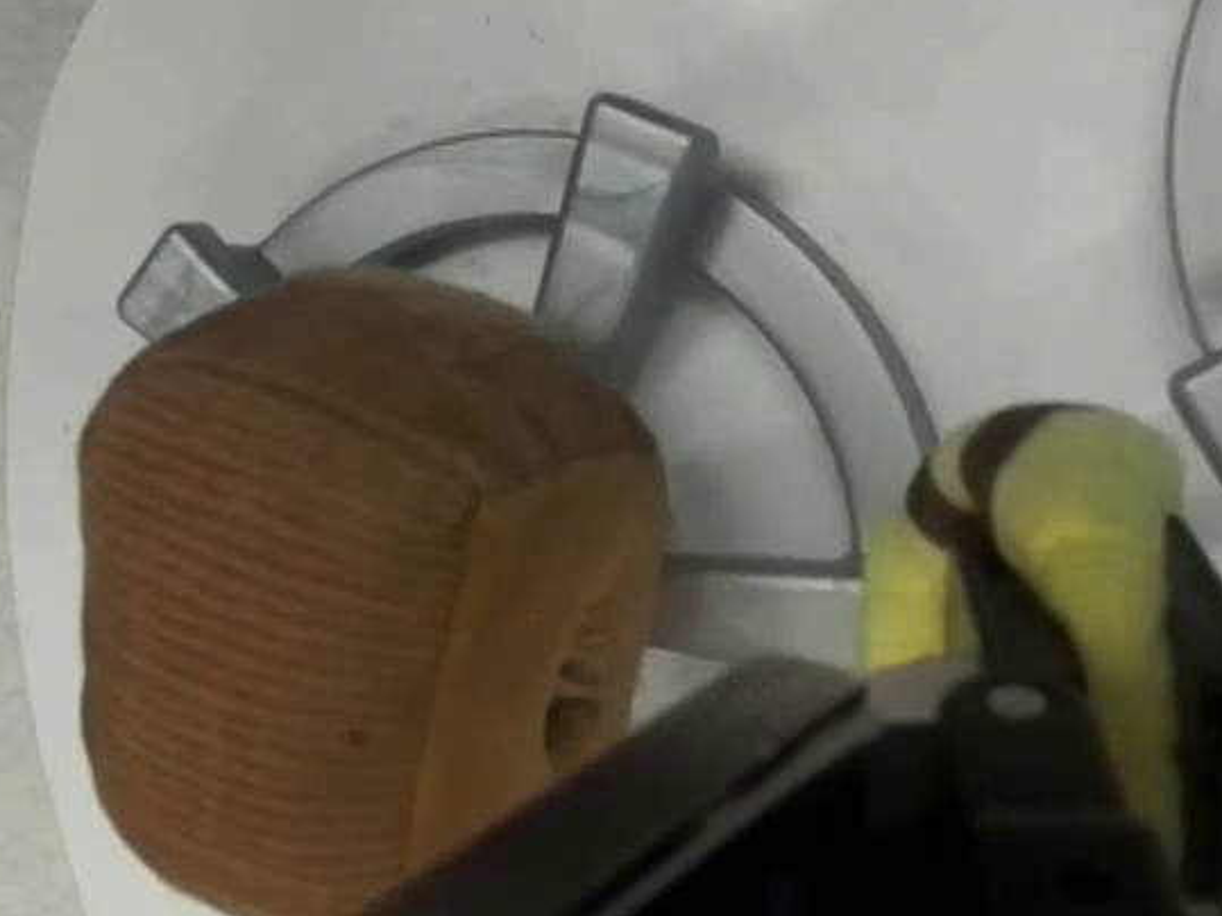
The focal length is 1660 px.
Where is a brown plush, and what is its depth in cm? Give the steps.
Location: (366, 599)
Edge pixels: (84, 741), (615, 392)
Span in the image = sqrt((615 - 84)^2 + (741 - 392)^2) = 635 px
Real span: about 7.4 cm
Depth = focal length * real span / span in the image = 1660 * 7.4 / 635 = 19.3 cm
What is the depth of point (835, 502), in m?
0.24
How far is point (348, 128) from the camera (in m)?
0.27
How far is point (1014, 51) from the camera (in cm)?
24.0
